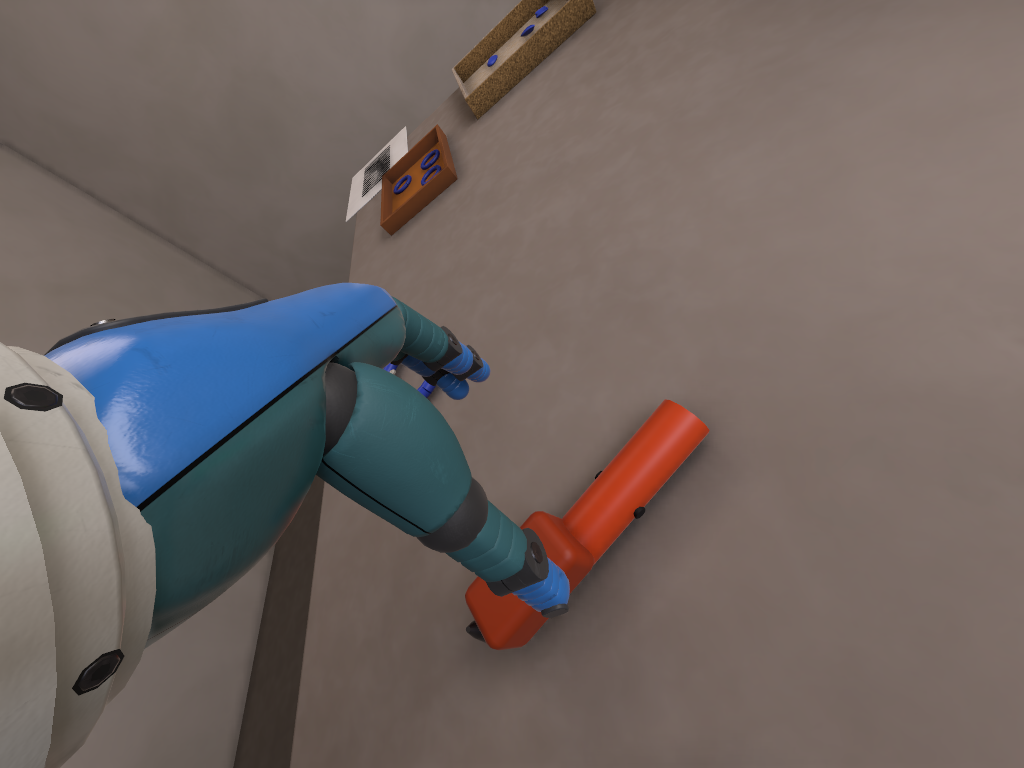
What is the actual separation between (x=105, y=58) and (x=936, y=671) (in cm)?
283.7

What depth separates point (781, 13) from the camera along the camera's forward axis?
0.461 metres

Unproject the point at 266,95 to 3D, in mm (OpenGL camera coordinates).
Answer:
(-1175, 1380, -1764)

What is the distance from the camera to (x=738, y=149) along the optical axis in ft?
1.319

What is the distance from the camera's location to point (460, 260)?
2.056ft

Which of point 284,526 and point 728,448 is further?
point 728,448

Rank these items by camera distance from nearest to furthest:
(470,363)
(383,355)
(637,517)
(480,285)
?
1. (383,355)
2. (470,363)
3. (637,517)
4. (480,285)

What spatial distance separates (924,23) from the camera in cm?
34.7

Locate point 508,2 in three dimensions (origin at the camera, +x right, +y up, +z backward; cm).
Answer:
(-1.6, 175.0, -169.1)

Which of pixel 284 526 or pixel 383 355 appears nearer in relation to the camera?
pixel 284 526

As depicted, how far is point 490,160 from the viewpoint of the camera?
2.425 feet

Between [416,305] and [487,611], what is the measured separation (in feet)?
1.664

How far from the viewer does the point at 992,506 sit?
0.197 metres

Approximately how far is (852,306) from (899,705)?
0.244 m

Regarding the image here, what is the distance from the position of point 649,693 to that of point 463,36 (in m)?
2.406

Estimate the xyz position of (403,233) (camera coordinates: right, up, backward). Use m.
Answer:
(-0.241, 0.334, -0.819)

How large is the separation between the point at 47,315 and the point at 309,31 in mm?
1649

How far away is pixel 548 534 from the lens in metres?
0.257

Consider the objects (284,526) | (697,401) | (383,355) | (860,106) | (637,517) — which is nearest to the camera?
(284,526)

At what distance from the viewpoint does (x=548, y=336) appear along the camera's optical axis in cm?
43.3

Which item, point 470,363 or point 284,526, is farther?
point 470,363

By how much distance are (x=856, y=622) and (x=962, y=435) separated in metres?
0.125

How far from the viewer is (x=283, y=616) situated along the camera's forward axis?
1.564 meters
